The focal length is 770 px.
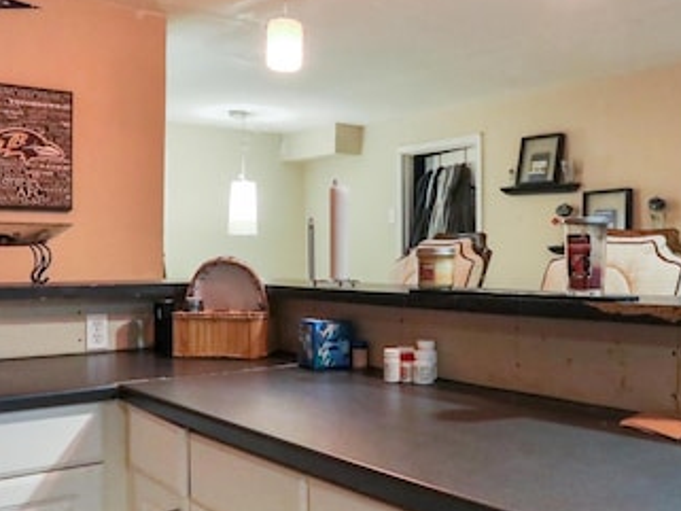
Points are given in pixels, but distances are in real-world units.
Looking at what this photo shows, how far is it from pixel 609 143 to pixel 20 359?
3.70 m

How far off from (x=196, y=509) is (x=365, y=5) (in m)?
2.50

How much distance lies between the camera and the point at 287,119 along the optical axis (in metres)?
6.63

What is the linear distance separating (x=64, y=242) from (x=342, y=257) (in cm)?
172

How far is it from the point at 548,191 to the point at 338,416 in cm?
404

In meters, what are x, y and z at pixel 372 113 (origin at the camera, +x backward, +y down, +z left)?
(-6.25, -1.16, -0.27)

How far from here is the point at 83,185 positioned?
11.5 ft

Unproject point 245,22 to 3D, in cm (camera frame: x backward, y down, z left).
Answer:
(-384, -115, 46)

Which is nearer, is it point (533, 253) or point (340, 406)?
point (340, 406)

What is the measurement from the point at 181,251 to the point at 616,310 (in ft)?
19.7

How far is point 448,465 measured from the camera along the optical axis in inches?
43.7

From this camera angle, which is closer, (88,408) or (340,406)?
(340,406)

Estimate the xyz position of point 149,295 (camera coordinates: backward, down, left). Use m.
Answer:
(-2.54, 0.13, 0.59)

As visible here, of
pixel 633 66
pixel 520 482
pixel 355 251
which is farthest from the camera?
pixel 355 251

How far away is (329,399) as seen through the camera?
1.66 m

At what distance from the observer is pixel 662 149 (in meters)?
4.43

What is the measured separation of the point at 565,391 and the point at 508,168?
4150 mm

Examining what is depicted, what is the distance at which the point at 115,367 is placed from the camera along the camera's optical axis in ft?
7.22

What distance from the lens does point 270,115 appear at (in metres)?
6.44

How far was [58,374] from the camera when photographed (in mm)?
2113

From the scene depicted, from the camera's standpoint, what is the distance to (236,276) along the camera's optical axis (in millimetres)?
2509

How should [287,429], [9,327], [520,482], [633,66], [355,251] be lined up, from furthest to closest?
1. [355,251]
2. [633,66]
3. [9,327]
4. [287,429]
5. [520,482]

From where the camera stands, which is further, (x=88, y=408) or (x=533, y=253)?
(x=533, y=253)
